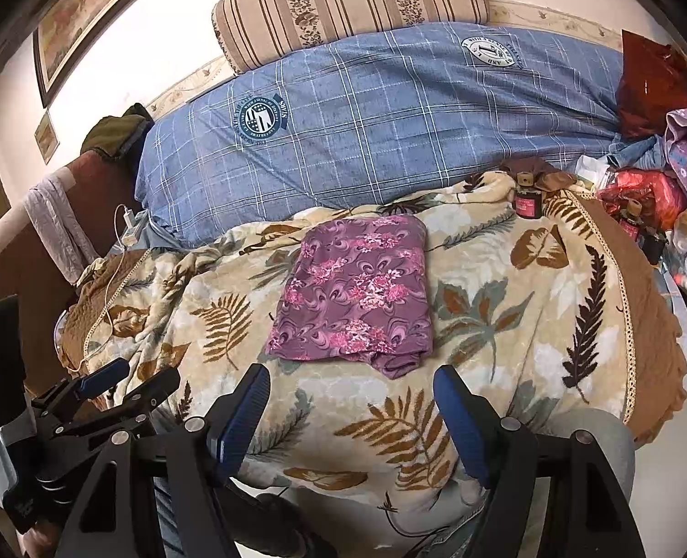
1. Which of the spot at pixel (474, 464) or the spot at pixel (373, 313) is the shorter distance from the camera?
spot at pixel (474, 464)
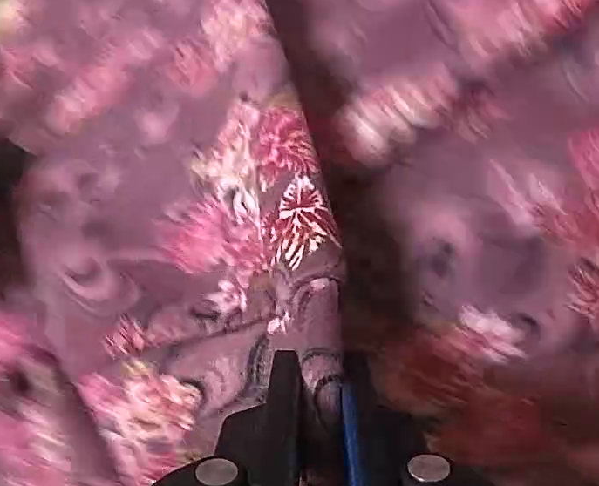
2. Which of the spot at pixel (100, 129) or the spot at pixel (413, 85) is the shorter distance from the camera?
spot at pixel (413, 85)
